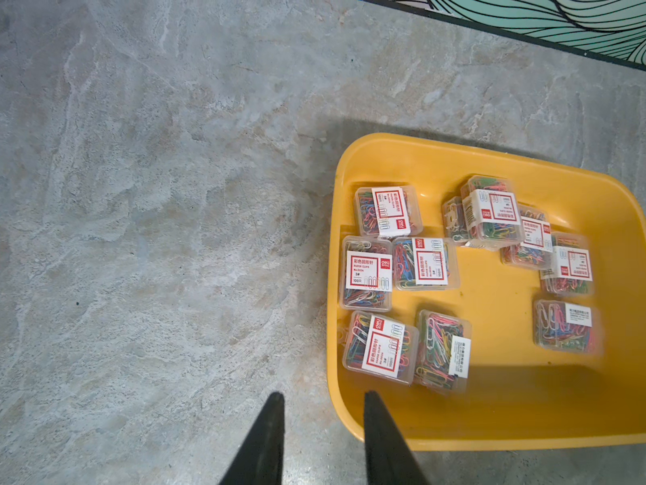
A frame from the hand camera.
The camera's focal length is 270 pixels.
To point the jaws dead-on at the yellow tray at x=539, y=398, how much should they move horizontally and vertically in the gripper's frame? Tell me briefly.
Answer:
Shift 24.6 cm right and 19.3 cm down.
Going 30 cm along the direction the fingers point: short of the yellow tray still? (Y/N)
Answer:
N
